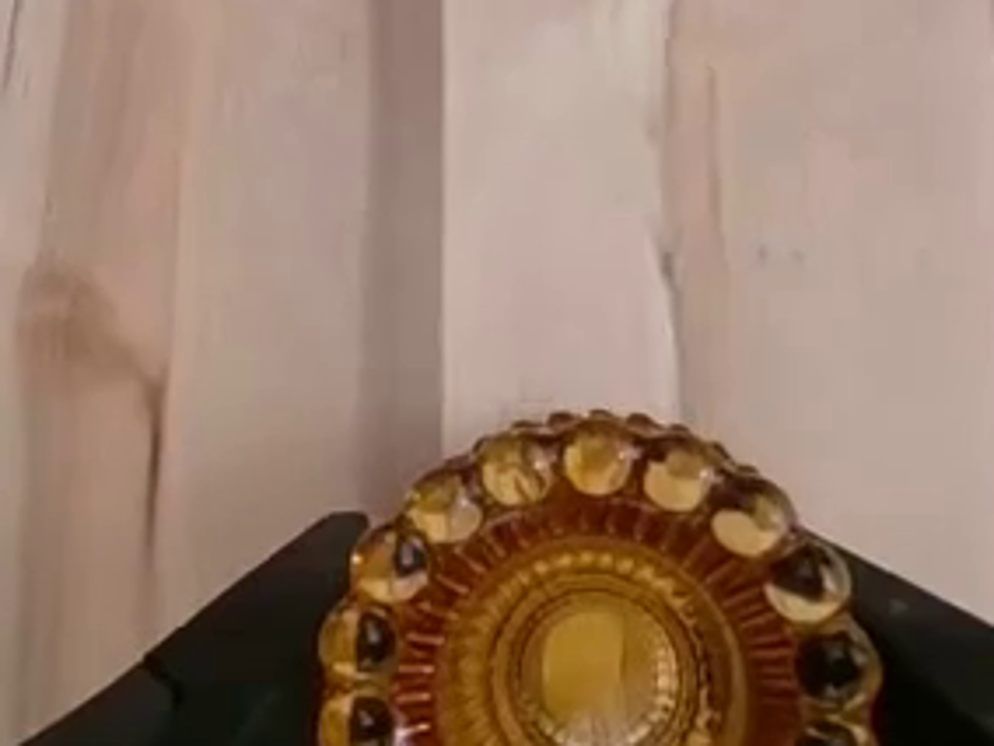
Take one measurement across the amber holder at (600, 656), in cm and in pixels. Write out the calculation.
Physical size ≈ 3.7 cm
Edges: (327, 700), (873, 700)
Size in pixels = 873 - 327 = 546 px
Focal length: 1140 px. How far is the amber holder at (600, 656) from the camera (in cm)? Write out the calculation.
Depth = focal length * physical size / size in pixels = 1140 * 3.7 / 546 = 7.7 cm
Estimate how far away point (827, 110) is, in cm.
18.2
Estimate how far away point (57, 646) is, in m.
0.18
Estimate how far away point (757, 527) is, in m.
0.08
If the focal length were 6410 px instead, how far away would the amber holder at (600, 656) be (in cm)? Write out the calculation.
Depth = focal length * physical size / size in pixels = 6410 * 3.7 / 546 = 43.4 cm
